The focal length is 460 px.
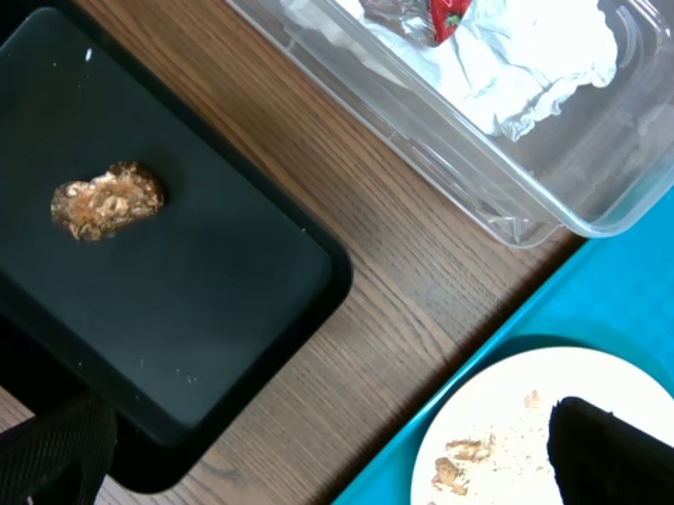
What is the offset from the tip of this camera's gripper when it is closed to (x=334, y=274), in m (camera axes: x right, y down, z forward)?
(0.000, -0.020, 0.205)

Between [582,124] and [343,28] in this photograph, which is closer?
[343,28]

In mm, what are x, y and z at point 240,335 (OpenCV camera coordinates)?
(-63, 55, 298)

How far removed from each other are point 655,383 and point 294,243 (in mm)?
251

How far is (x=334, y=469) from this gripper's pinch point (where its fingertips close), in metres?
0.237

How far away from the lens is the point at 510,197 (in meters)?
0.240

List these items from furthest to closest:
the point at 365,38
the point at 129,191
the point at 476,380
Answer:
the point at 476,380, the point at 129,191, the point at 365,38

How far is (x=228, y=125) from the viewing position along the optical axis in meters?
0.295

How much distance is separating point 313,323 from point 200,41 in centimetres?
19.6

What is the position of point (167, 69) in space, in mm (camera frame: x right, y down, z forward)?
(-109, -118, 291)

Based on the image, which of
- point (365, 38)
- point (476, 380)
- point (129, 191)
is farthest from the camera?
point (476, 380)

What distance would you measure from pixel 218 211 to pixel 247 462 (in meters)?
0.168

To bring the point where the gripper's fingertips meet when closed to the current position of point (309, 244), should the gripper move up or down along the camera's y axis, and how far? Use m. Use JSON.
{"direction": "up", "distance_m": 0.039}

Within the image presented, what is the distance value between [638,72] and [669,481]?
1.056 ft

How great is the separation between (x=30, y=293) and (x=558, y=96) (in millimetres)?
356

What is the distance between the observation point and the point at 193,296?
29.6 cm

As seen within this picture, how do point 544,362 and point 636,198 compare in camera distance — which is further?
point 544,362

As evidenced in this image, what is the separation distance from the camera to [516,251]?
0.305m

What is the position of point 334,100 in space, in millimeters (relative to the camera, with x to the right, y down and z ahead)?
(-1, -99, 297)

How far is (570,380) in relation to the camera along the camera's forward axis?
29.8 cm

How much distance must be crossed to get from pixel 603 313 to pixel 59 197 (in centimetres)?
35.8

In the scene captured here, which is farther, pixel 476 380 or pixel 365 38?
pixel 476 380

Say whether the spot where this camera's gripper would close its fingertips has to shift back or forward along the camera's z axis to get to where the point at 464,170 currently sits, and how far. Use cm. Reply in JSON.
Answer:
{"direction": "forward", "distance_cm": 17.4}

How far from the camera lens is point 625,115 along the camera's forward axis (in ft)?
0.981

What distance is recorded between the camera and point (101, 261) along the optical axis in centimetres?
29.3

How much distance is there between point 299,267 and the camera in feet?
0.979

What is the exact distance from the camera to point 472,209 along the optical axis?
300 mm
